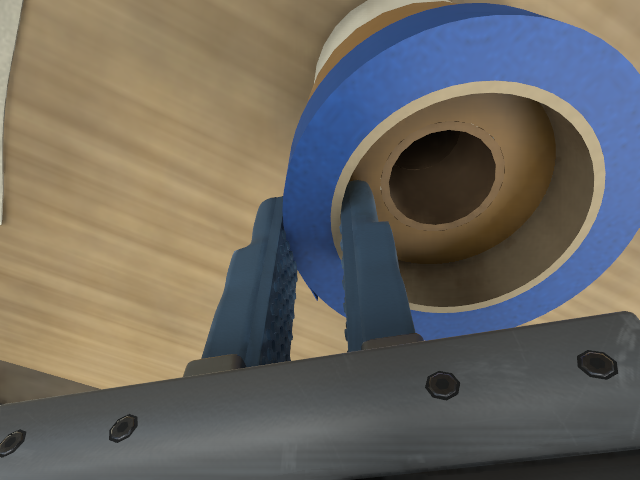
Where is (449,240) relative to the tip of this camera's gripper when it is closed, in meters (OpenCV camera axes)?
(0.052, 0.010, 0.013)

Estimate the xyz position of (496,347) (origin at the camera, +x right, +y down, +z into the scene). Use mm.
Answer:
(26, 16, 63)

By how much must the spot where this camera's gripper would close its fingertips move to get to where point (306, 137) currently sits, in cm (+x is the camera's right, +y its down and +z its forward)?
(-0.3, -1.8, -3.8)

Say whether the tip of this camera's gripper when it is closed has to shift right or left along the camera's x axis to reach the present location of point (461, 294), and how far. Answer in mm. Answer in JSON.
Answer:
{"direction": "right", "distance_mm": 53}

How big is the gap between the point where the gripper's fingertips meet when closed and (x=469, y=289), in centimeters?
6.3

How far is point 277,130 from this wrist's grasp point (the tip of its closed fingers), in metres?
0.128

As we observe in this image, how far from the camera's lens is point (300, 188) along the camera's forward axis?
0.412ft

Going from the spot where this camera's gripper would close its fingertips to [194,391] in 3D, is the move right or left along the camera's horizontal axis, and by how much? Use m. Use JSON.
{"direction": "left", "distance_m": 0.020}

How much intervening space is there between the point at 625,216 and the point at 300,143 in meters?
0.102

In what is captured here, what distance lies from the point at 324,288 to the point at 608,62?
0.103m

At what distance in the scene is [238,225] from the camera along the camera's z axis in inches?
12.05

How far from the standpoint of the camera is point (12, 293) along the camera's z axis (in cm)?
34.9

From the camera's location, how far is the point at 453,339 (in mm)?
66

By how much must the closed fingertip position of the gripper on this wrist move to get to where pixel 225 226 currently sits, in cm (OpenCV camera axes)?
(-6.8, 0.0, 15.3)

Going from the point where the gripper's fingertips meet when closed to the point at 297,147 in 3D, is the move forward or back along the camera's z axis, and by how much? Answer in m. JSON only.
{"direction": "back", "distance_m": 0.036}

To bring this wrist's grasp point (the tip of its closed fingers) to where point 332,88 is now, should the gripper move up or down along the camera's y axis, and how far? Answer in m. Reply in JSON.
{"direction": "up", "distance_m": 0.030}

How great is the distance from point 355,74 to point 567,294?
0.353 feet

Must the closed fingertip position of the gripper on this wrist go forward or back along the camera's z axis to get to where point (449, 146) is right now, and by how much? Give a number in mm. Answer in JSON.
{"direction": "forward", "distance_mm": 46}

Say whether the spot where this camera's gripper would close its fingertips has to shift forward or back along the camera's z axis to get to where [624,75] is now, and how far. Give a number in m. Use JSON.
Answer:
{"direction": "back", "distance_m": 0.048}

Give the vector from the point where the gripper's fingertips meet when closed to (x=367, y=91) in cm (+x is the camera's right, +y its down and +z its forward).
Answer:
(1.3, -2.8, -4.5)
